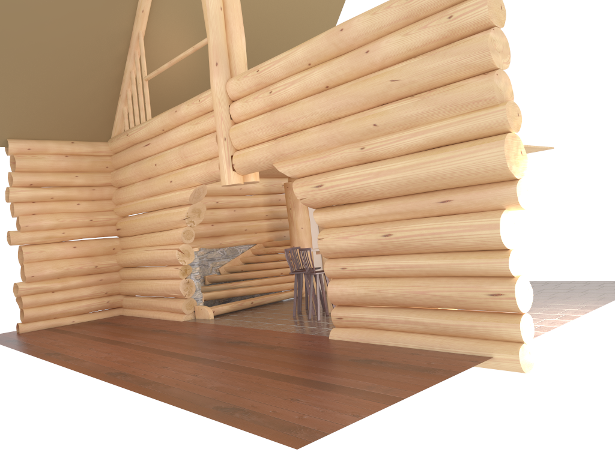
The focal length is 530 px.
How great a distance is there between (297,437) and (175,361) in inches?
145

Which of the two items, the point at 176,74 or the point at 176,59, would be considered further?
the point at 176,74

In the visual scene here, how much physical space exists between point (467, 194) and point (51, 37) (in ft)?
31.5

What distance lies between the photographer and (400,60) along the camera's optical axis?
691 centimetres

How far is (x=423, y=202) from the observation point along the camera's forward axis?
668 centimetres

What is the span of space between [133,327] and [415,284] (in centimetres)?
673

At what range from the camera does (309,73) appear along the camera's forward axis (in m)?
8.00

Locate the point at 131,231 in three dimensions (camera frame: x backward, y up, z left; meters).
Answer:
(-13.00, -0.02, 4.29)

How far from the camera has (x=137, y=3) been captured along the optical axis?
39.1ft

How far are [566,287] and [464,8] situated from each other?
21.5 ft

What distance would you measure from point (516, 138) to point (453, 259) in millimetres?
1546

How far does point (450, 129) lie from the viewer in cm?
625

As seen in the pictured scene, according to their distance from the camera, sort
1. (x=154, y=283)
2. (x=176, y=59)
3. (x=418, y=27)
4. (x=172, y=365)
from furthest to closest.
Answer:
(x=154, y=283) → (x=176, y=59) → (x=172, y=365) → (x=418, y=27)

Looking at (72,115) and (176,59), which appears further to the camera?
(72,115)

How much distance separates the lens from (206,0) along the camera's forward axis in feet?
31.4

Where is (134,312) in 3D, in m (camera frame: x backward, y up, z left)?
(-12.93, -1.99, 4.21)

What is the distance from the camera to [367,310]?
7.43 meters

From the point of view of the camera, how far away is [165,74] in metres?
13.4

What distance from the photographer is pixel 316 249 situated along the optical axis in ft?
33.8

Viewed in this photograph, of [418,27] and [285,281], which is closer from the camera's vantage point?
[418,27]

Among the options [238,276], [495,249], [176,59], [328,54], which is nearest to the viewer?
[495,249]

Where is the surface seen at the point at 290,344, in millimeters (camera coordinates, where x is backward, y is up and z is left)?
(-7766, -1659, 241)

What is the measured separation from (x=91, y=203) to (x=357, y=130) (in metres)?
8.43
